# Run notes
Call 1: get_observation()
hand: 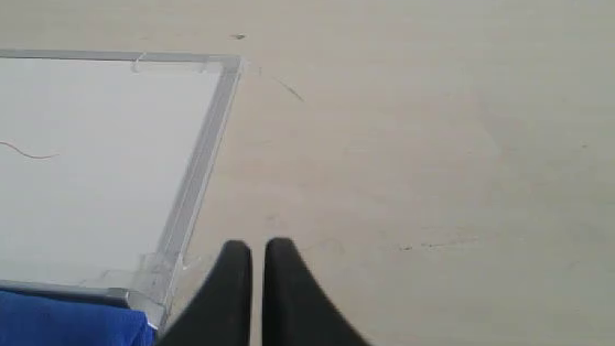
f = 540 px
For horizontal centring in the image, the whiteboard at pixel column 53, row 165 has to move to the right.
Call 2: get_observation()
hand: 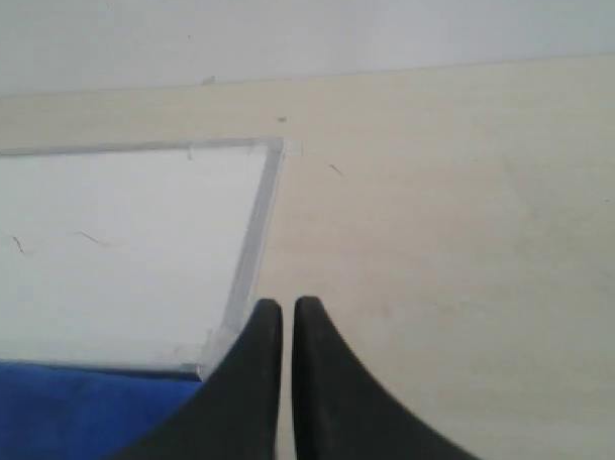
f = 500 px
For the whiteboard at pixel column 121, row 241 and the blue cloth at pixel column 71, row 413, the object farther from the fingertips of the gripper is the whiteboard.
